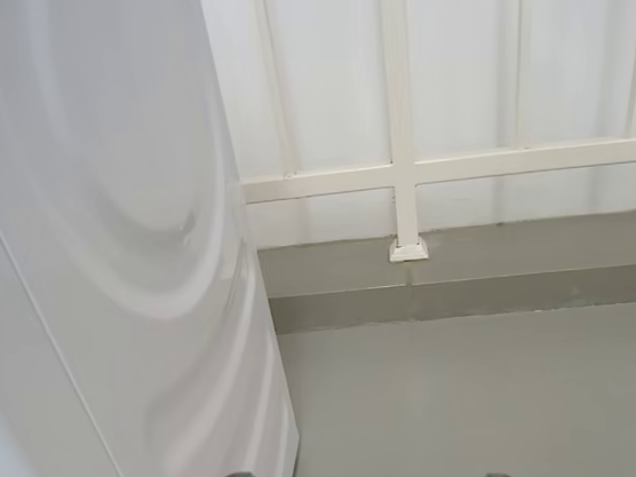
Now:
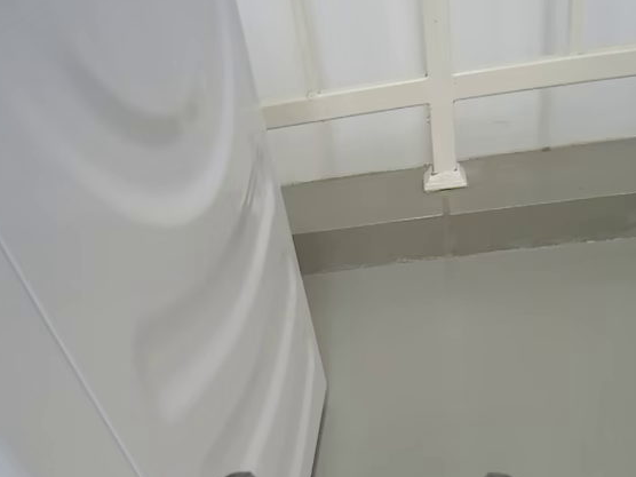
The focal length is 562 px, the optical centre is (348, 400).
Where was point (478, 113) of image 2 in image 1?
[440, 192]
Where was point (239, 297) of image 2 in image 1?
[224, 369]
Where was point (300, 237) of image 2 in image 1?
[275, 301]
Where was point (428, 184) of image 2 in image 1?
[393, 256]
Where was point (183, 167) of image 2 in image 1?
[182, 268]
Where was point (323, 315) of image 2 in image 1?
[297, 373]
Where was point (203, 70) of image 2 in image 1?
[199, 184]
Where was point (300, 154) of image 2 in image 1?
[279, 225]
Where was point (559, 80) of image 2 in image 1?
[509, 169]
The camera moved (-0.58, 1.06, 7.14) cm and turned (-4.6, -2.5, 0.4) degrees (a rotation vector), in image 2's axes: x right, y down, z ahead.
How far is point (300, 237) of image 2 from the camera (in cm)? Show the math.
Match in image 1: (275, 301)
Lens distortion: small
Without the rotation = (275, 301) rotated by (4.6, 2.5, -0.4) degrees = (298, 255)
Parallax in y = 255 - 237 = 18 px
Pixels from centre = 255 - 400 = -145 px
Depth = (focal length × move down - pixels from centre × move ahead) / parallax = (562 × 1.06 - (-145) × 7.14) / 18 = (595.72 - (-1035.3)) / 18 = 1631.02 / 18 = 90.6 cm
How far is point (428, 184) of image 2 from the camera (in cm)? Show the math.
Match in image 1: (393, 256)
Lens distortion: small
Without the rotation = (393, 256) rotated by (4.6, 2.5, -0.4) degrees = (418, 206)
Parallax in y = 206 - 184 = 22 px
Pixels from centre = 206 - 400 = -194 px
Depth = (focal length × move down - pixels from centre × move ahead) / parallax = (562 × 1.06 - (-194) × 7.14) / 22 = (595.72 - (-1385.16)) / 22 = 1980.88 / 22 = 90.0 cm
